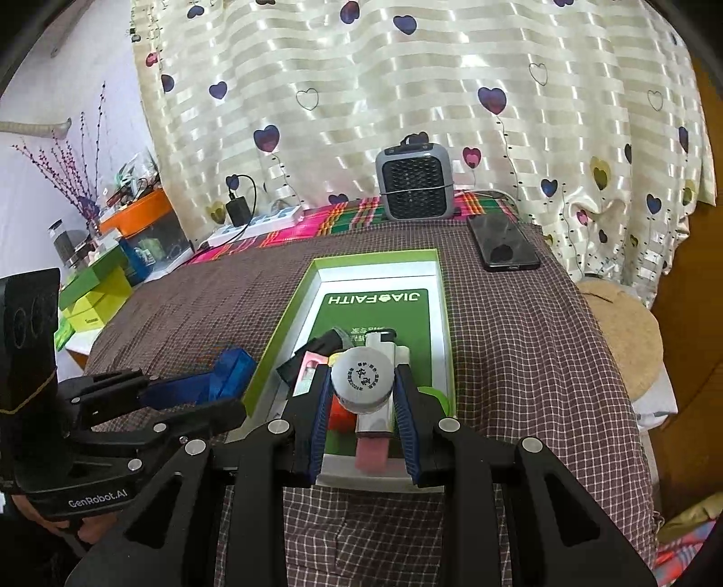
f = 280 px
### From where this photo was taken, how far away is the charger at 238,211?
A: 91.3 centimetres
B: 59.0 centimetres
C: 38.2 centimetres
B

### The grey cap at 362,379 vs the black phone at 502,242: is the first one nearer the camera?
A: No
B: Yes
B

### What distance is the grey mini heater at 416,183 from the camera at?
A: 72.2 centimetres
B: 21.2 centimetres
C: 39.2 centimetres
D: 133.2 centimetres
C

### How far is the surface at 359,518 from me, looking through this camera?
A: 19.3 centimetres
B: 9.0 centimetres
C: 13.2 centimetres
C

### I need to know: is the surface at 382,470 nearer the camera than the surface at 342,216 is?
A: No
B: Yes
B

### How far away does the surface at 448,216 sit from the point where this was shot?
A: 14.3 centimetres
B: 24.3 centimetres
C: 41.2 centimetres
C

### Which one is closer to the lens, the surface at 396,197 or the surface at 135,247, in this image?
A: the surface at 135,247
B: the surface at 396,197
B

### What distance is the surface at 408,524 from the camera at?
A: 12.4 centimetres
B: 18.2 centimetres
A

